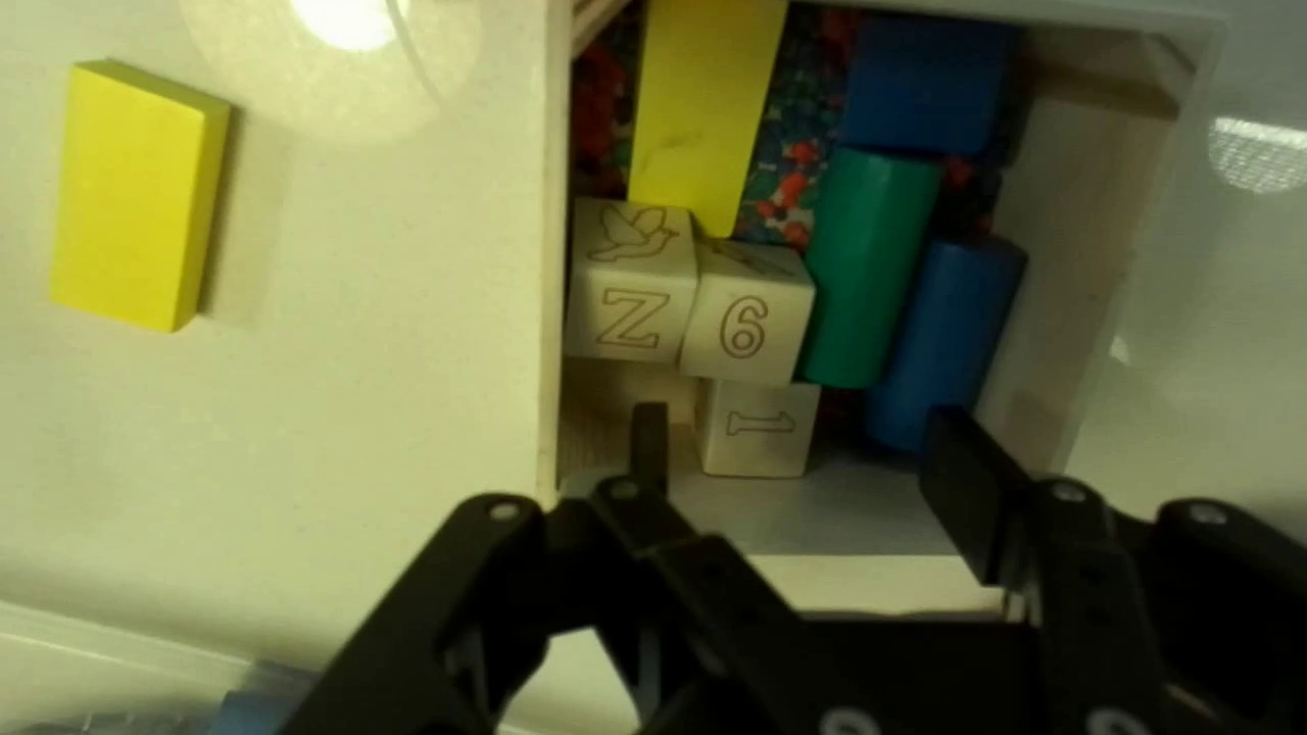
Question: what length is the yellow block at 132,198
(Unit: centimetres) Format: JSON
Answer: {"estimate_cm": 6.1}

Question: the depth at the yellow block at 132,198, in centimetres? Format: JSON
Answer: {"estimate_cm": 17.9}

